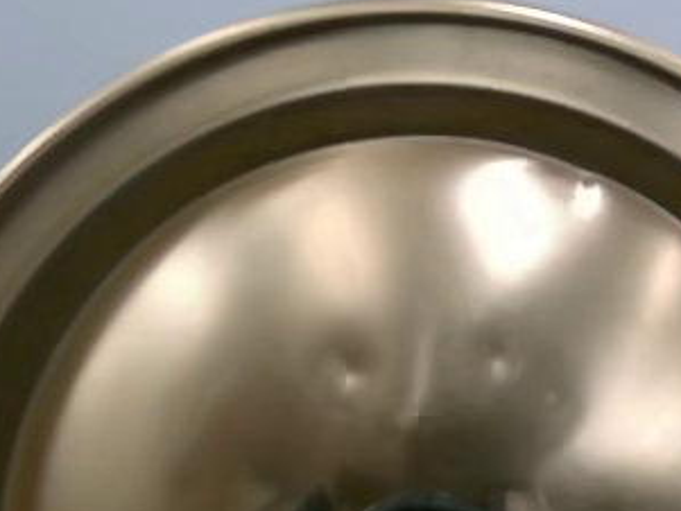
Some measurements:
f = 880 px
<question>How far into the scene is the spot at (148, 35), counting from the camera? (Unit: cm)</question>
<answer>roughly 47.8 cm</answer>
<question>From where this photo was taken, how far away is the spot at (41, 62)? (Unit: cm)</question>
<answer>roughly 48.4 cm</answer>
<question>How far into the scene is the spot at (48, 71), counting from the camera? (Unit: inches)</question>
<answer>roughly 19.1 in</answer>
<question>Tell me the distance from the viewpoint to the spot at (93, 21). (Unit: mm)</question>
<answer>roughly 481 mm</answer>
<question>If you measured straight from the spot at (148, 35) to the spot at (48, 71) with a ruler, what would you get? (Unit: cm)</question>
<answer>roughly 5.3 cm</answer>
